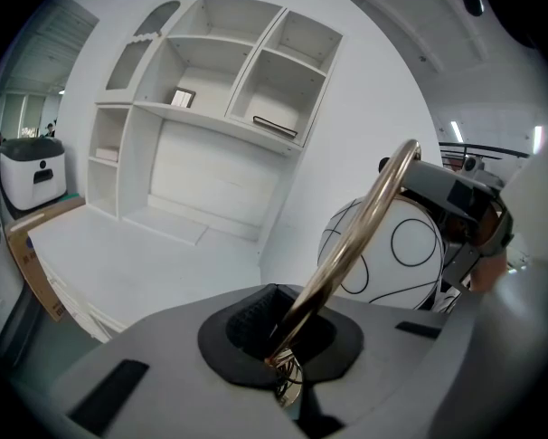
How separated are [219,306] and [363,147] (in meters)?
0.970

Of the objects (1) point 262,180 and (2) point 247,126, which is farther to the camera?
(1) point 262,180

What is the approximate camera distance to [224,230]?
2.440 ft

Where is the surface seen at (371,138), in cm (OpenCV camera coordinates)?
(60.9, -50.4, 67.2)

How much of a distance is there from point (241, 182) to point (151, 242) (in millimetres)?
501

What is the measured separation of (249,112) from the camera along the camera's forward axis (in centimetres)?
55.9

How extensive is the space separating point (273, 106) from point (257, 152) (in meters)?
0.253

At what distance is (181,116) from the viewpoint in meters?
0.410

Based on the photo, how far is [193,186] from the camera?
65.3 cm

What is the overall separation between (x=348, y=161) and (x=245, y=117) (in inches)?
23.92

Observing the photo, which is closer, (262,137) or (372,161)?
(262,137)

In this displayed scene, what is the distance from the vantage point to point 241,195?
714 millimetres

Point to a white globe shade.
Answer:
(392, 250)

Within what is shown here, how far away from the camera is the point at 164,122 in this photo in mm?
499

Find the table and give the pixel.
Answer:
(120, 250)

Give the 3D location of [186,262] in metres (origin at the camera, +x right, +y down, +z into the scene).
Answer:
(-0.325, 0.163, 0.447)

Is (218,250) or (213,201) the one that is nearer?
(218,250)

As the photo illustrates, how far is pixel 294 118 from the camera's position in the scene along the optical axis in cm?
59.6

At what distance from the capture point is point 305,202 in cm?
72.3
